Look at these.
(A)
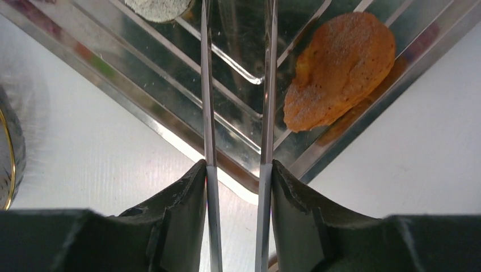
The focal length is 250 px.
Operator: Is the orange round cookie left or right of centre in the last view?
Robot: right
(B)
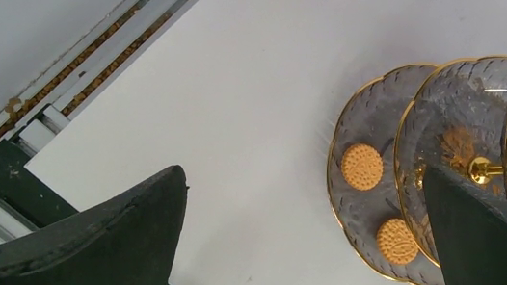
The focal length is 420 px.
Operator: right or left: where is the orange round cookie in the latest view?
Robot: right
